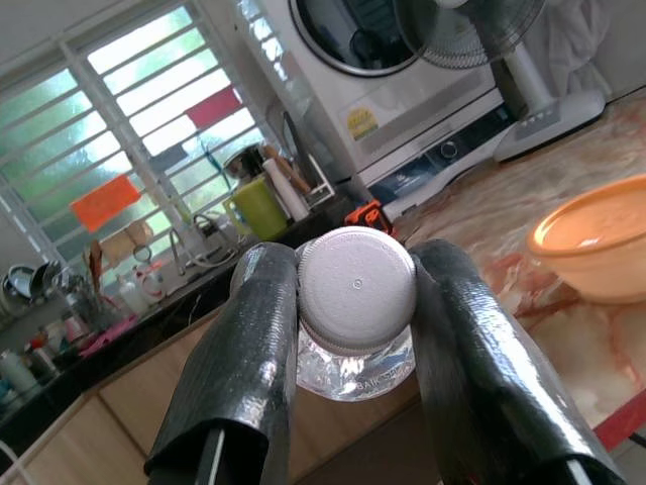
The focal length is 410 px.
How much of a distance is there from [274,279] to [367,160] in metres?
1.177

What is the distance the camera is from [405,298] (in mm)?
91

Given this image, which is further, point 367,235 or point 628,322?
point 628,322

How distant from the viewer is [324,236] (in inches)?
3.84

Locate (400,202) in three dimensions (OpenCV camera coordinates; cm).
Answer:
(21.7, -11.4, 121.8)

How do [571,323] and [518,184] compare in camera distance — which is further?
[518,184]

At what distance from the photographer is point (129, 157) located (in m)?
1.658

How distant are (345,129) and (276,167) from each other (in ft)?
0.825

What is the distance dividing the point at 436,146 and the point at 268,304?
124.9 cm

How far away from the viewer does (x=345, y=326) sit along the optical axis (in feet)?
0.294

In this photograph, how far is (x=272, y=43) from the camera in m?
1.270

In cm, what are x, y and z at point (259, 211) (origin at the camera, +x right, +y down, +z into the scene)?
(-22.3, -9.7, 136.0)

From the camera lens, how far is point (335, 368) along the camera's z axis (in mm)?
113

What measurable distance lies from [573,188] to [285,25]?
943 mm

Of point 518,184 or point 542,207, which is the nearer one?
point 542,207

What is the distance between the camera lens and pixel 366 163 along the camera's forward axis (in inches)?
48.27

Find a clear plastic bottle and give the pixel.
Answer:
[354,289]

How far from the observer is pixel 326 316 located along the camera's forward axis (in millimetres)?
90
